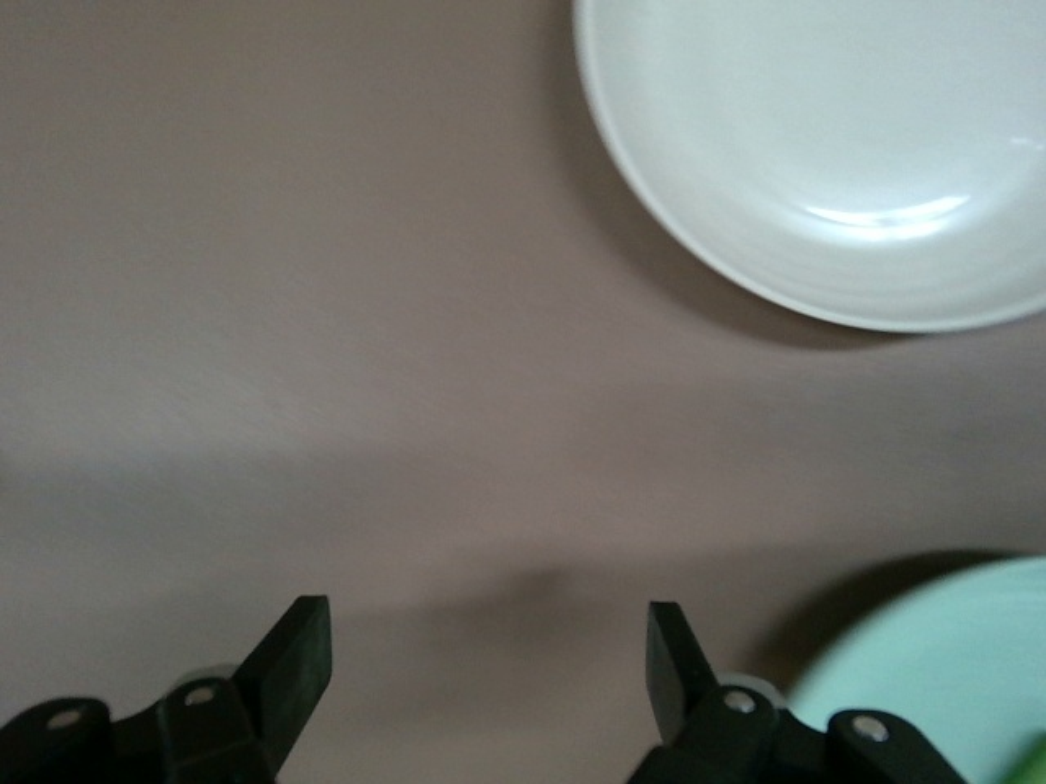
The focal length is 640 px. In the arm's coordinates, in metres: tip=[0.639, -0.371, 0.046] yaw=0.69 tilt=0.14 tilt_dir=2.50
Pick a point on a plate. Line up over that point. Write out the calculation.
Plate: pixel (844, 151)
Spot straight below the gripper: (503, 589)
Gap right in the picture: about 0.118 m
Gap up in the picture: about 0.146 m
Picture right, in the arm's axes = (cos(yaw), sin(yaw)) = (cos(0.69), sin(0.69)) = (0.771, 0.637)
Picture up, in the arm's axes = (-sin(yaw), cos(yaw)) = (-0.637, 0.771)
Move = gap right * picture right + gap up * picture up = 0.118 * (0.771, 0.637) + 0.146 * (-0.637, 0.771) = (-0.002, 0.188) m
Goal = tip + move = (0.639, -0.371) + (-0.002, 0.188) = (0.637, -0.183) m
Length of the move = sqrt((-0.002)^2 + 0.188^2) = 0.188 m
Lined up before moving (within 0.02 m)? 0.188 >= 0.02, so no
